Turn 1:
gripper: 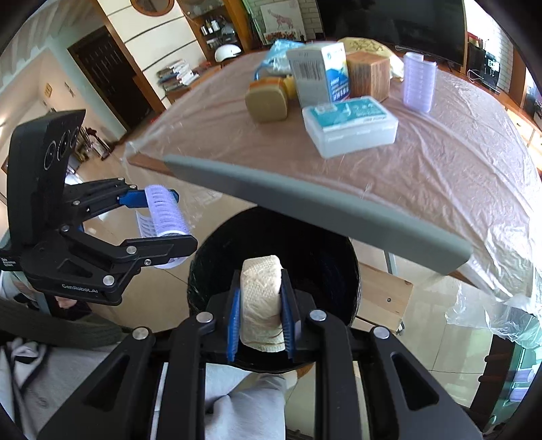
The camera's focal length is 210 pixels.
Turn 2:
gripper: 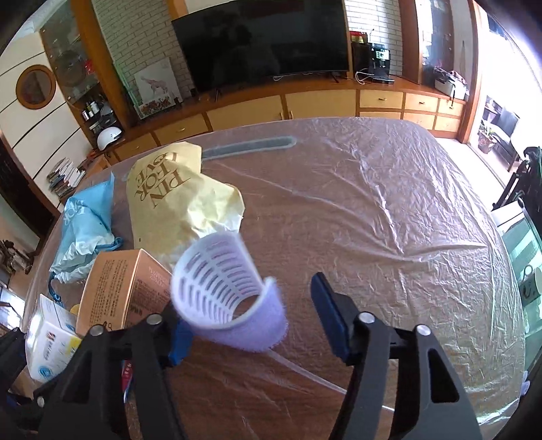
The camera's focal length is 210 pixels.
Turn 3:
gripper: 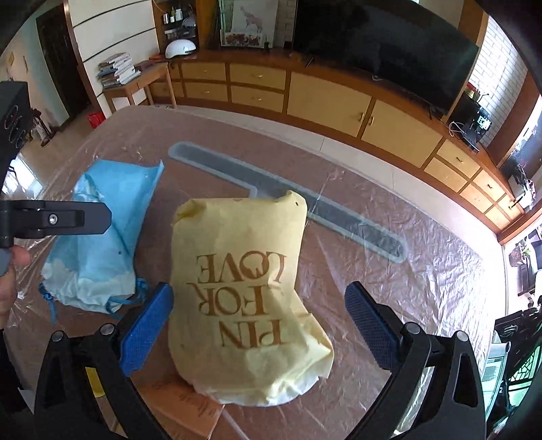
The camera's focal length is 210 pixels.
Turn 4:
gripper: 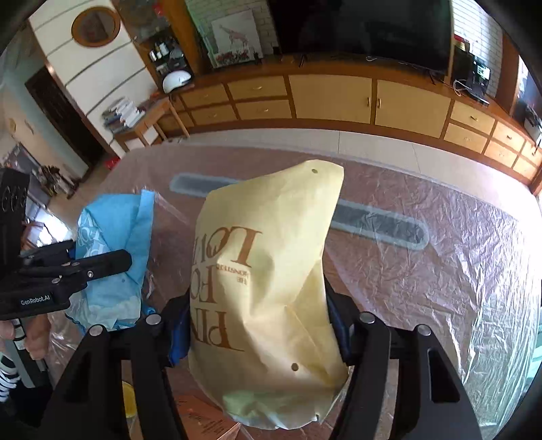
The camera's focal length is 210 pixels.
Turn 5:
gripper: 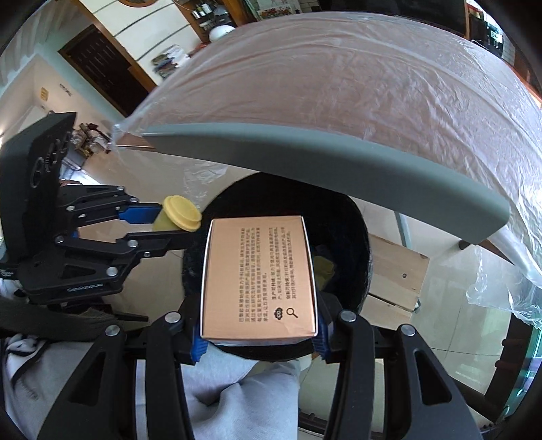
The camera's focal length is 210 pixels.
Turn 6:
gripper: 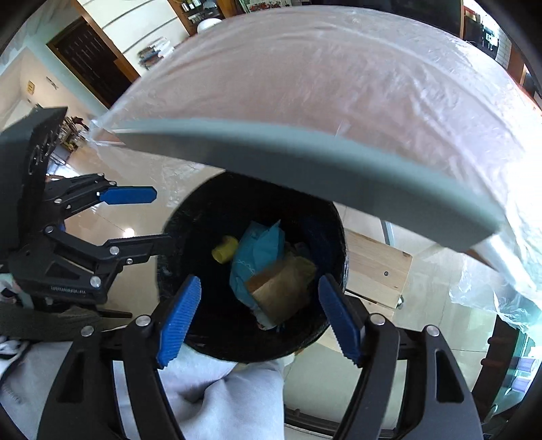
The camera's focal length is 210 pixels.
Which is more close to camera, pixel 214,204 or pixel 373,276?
Comparing how far pixel 214,204 and pixel 373,276 are from the camera, the nearer is pixel 214,204.
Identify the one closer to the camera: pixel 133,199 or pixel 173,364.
For pixel 133,199 versus pixel 173,364, closer to the camera is pixel 133,199.
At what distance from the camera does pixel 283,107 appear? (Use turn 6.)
The camera is separated from pixel 283,107 by 11.2 cm.
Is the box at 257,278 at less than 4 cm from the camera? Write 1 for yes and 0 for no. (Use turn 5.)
0
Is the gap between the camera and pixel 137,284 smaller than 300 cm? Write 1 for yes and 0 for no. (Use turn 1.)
1
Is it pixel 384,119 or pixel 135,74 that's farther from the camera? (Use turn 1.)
Between pixel 384,119 and pixel 135,74, the one lying at greater depth is pixel 135,74.
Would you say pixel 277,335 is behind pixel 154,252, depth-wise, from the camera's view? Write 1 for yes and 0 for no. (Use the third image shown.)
0
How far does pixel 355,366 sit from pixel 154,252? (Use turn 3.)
Between pixel 154,252 and pixel 355,366, the distance is 19.4 cm.
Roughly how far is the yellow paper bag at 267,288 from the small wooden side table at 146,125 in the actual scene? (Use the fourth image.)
The yellow paper bag at 267,288 and the small wooden side table at 146,125 are 176.4 cm apart.
